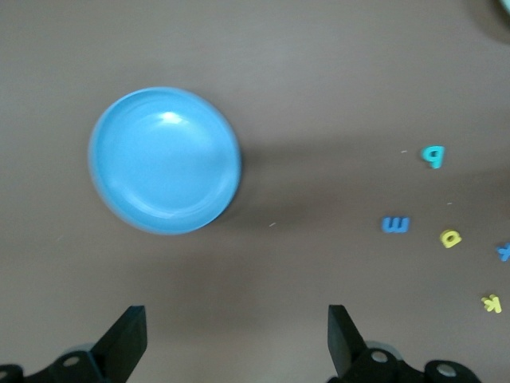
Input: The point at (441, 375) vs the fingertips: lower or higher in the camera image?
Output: Lower.
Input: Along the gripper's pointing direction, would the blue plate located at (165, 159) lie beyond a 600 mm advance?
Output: No.
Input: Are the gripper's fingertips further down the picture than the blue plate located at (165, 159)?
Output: Yes.
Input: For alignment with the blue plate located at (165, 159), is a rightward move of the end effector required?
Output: No.
